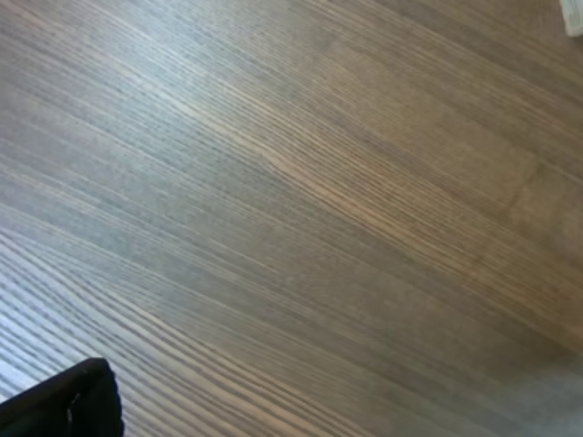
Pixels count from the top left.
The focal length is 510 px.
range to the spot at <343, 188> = 33.9 centimeters
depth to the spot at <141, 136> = 34.4 centimeters
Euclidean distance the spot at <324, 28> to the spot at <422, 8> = 6.8 centimeters
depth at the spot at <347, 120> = 33.6 centimeters
